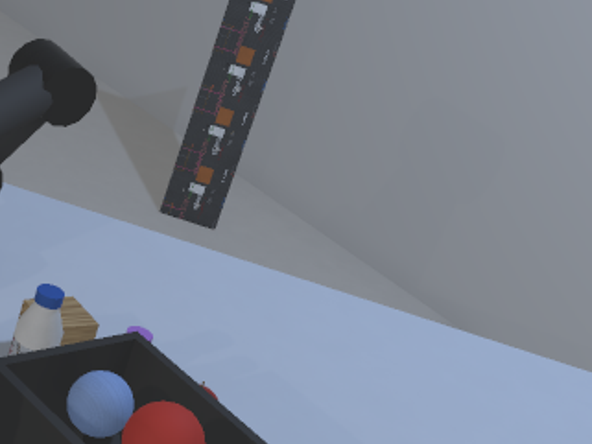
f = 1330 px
[request] If I'm looking through this camera, how far away is the ball near (100,404)? Measure in meters. Leave out the unit.
[reply] 1.28
[request] Depth-wise, which is further back, the spot at pixel (343,413) or the spot at pixel (8,363)?
[reply] spot at pixel (343,413)
[request] Tell me how far into the scene the spot at pixel (192,404) sits, measured from the camera. Measure in meters. Leave out the unit.
[reply] 1.36
